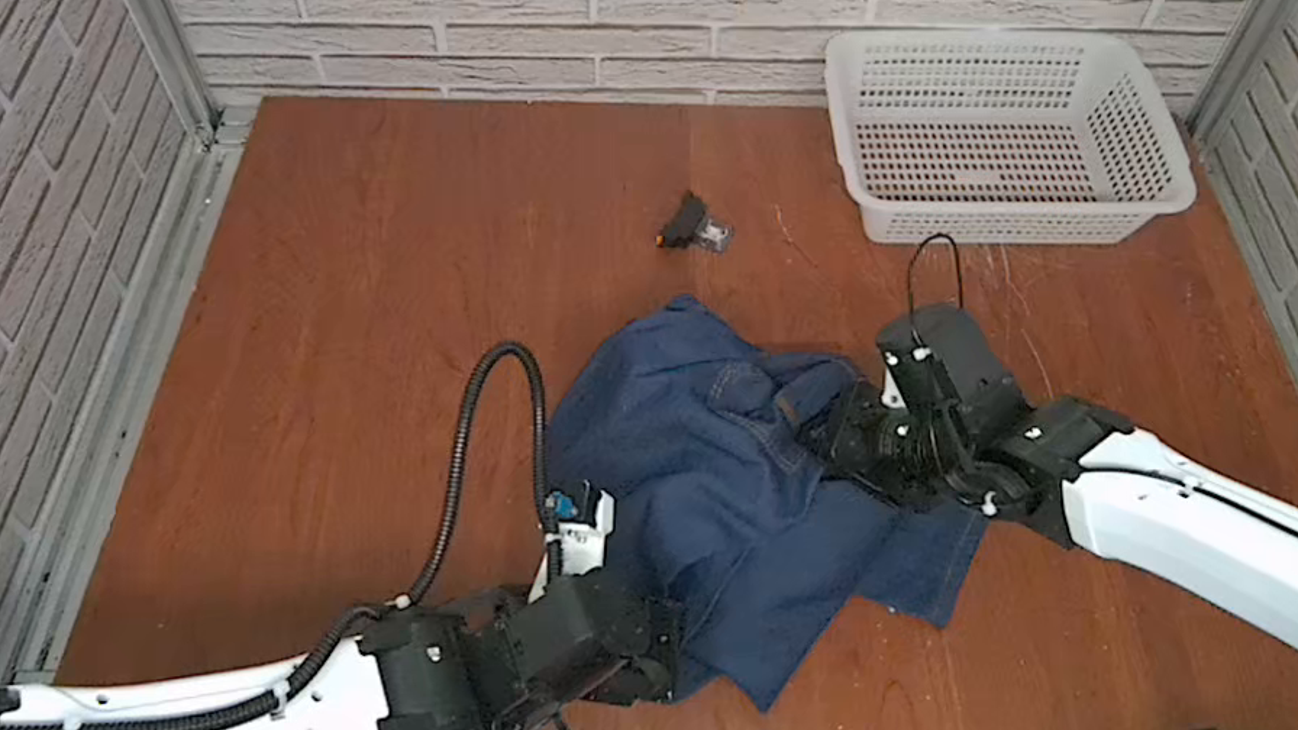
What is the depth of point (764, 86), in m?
1.256
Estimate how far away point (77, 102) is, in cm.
101.3
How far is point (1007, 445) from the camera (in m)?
0.627
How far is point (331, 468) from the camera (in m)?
0.953
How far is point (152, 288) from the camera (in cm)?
113.3
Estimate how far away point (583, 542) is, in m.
0.741
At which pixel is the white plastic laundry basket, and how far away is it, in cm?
(1051, 139), 123.3 cm
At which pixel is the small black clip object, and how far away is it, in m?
(688, 226), 1.119 m
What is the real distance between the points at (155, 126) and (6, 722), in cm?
85.7
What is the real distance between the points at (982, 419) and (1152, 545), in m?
0.128
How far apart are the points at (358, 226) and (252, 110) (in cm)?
23.6
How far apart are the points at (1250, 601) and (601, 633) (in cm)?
34.3
